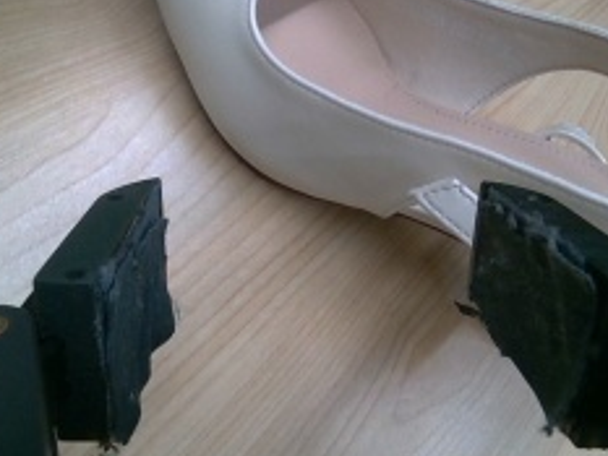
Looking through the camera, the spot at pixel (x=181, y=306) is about 161mm away.
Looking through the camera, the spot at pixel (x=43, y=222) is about 151mm away.
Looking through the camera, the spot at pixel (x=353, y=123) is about 145mm away.
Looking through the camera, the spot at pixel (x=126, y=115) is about 170mm away.
